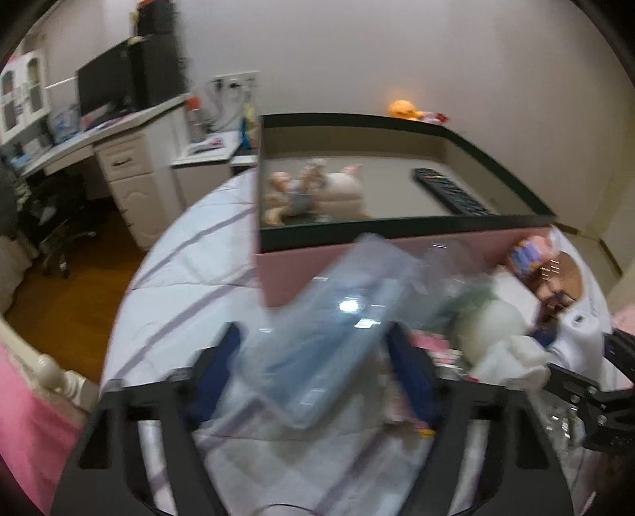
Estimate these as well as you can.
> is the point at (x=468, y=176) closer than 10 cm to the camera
nope
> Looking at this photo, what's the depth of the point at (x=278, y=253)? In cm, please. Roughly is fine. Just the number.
12
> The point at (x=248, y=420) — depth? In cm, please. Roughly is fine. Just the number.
10
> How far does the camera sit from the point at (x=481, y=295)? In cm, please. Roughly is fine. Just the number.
11
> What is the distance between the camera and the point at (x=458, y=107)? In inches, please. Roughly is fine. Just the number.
40
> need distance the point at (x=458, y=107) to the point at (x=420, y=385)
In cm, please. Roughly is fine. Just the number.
157
